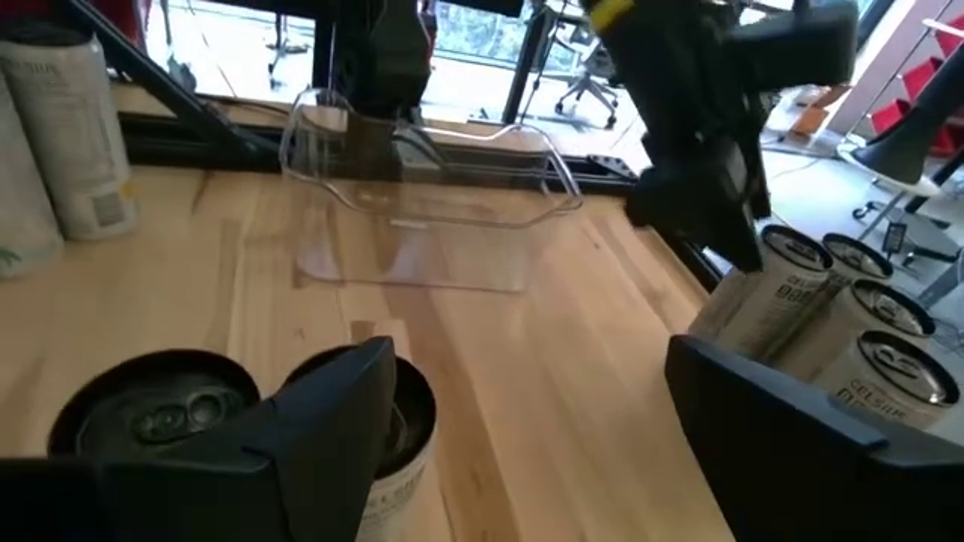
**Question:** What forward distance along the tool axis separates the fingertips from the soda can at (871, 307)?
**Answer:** Roughly 20.0cm

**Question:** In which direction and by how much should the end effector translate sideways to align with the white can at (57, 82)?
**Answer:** 29.1cm left

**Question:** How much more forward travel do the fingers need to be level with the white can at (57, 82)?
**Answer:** Roughly 23.8cm

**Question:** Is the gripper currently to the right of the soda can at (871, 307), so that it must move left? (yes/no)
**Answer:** No

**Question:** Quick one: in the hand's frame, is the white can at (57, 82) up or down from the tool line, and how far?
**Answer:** 6.0cm up

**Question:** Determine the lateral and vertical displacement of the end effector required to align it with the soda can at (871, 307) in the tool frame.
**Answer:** 24.4cm right, then 8.2cm down

